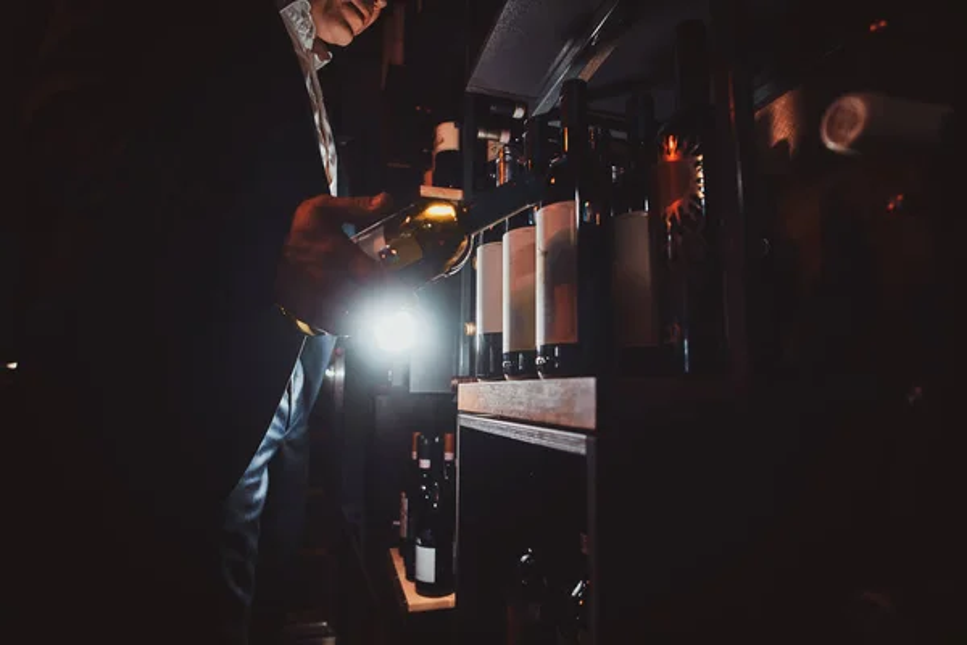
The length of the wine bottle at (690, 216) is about 12.8 in.
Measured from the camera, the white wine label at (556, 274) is 23.0 in away.
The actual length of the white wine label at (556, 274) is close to 5.3 in.
